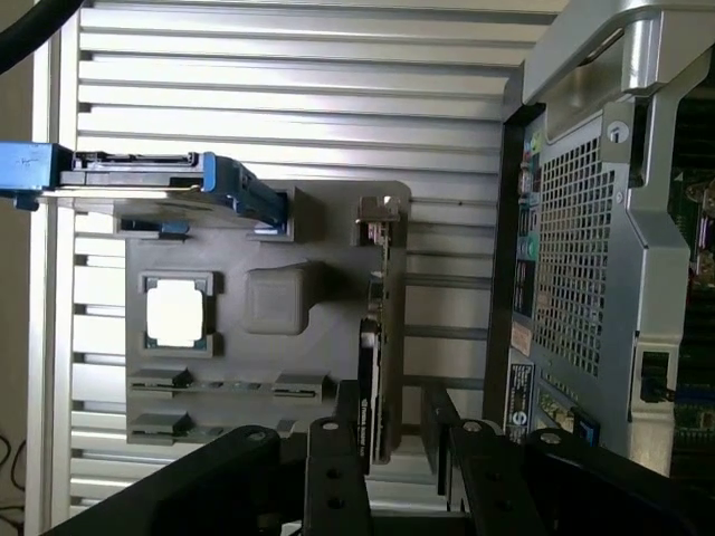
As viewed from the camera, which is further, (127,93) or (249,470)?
(127,93)

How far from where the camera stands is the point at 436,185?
336 mm

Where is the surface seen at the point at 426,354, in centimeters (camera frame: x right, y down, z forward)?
(5.4, 6.3, 34.1)

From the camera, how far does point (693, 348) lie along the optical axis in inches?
12.22

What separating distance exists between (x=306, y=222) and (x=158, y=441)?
19.6 cm

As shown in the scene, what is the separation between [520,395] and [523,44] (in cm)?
26.2

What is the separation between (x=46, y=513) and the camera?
1.196ft

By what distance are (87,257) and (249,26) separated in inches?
8.81

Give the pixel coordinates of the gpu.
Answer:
(377,336)

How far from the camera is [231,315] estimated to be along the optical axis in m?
0.339

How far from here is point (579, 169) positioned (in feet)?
0.736

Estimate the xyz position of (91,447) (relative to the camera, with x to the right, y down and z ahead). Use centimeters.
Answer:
(-21.9, 14.4, 35.8)

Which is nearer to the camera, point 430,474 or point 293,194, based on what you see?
point 293,194

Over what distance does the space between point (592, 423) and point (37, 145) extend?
26.3cm

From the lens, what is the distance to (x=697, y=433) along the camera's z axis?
0.314m

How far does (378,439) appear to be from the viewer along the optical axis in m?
0.266

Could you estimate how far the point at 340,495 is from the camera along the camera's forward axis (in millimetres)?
80

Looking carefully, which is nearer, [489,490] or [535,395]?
[489,490]
